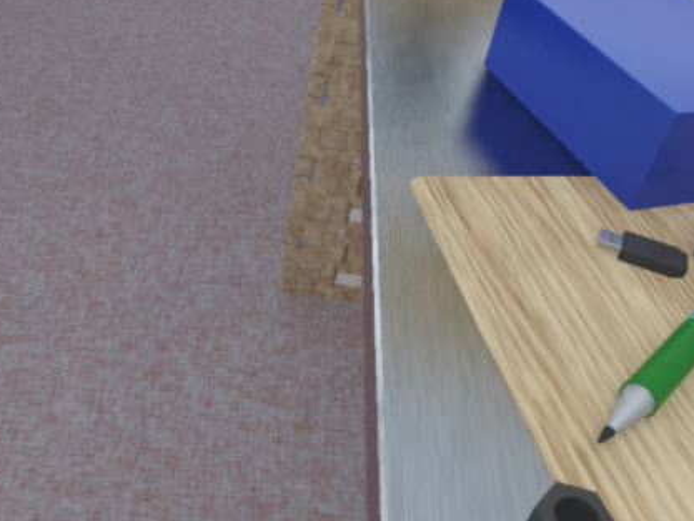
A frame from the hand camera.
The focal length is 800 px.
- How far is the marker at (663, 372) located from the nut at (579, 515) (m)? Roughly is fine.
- Estimated: 0.08 meters.
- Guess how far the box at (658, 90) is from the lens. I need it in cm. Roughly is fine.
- Looks like 42 centimeters.
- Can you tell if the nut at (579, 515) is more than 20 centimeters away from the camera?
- yes
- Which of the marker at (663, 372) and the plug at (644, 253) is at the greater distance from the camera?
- The plug lies farther out.
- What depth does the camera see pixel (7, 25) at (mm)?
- The camera is 2418 millimeters from pixel (7, 25).
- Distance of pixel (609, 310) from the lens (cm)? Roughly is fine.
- About 38 centimeters from the camera.
